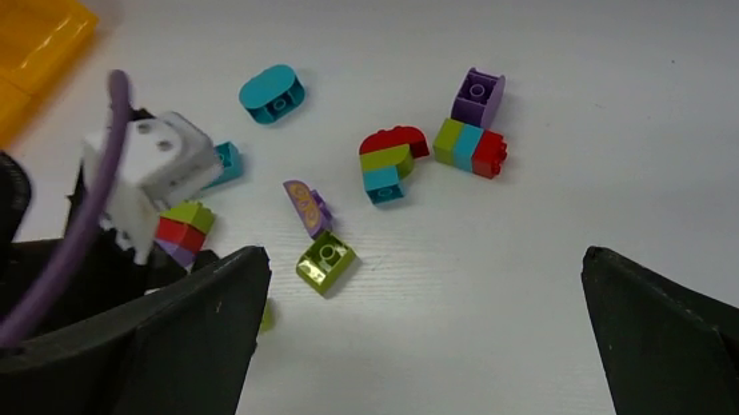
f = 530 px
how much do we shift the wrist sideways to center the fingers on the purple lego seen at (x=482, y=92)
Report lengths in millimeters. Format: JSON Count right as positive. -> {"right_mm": 53}
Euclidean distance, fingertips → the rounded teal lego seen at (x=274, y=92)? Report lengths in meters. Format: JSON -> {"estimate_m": 0.426}
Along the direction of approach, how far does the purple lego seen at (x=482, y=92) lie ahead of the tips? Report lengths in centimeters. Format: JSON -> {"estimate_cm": 30.4}
